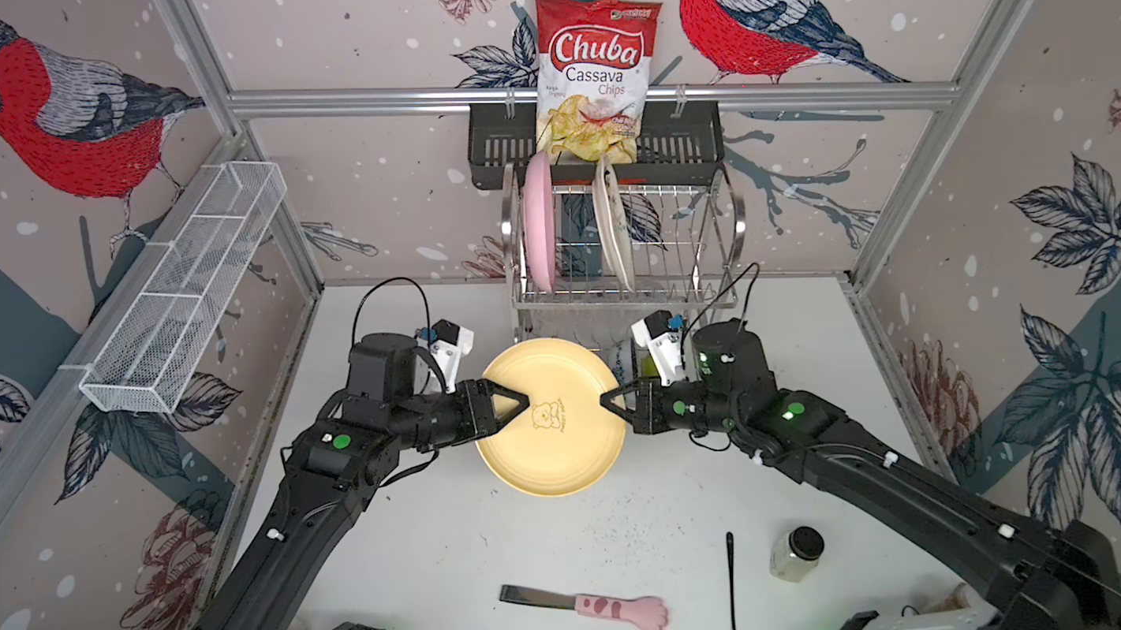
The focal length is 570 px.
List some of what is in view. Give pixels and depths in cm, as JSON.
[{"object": "white floral plate", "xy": [609, 192], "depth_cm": 86.2}, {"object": "pink plate", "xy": [538, 200], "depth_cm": 71.2}, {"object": "white wire mesh shelf", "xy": [175, 293], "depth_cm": 78.8}, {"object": "red cassava chips bag", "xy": [592, 61], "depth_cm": 84.1}, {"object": "small black lid jar", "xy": [794, 554], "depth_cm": 77.3}]
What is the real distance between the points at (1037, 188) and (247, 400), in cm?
129.3
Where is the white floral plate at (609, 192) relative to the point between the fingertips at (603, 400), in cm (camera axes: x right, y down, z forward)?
1.7, -30.0, 9.8
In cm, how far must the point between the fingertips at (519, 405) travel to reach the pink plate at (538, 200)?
25.9
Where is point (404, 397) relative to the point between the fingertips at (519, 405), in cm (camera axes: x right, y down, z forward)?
-11.0, -2.8, -13.8
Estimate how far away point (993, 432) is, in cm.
89.6
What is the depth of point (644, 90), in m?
0.876
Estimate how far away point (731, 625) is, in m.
0.798
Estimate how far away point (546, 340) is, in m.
0.751
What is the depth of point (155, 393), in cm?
63.6
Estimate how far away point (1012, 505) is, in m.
0.862
